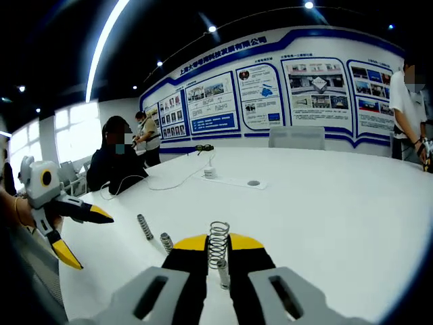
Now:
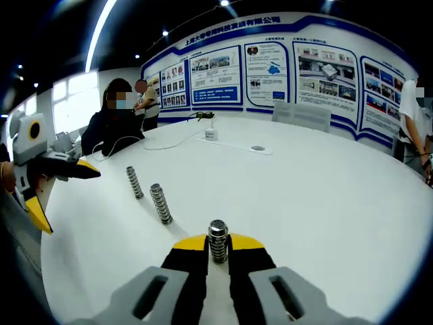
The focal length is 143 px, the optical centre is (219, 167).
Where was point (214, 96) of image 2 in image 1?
[212, 124]
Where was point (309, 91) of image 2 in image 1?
[303, 108]
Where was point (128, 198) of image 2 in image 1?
[139, 237]
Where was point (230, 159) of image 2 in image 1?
[228, 197]
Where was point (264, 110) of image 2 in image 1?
[261, 134]
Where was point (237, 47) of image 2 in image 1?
[229, 73]
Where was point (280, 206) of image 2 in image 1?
[271, 240]
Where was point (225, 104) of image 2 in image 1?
[224, 132]
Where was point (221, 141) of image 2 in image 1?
[220, 179]
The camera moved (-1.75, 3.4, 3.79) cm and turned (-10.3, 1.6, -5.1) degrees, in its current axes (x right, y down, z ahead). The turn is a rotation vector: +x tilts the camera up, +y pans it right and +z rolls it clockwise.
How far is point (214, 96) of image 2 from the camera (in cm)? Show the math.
Match in image 1: (212, 124)
Lens distortion: too large to triangulate
Depth ≈ 237.9 cm
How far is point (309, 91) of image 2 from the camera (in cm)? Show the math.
Match in image 1: (303, 108)
Lens distortion: too large to triangulate
Depth ≈ 142.4 cm
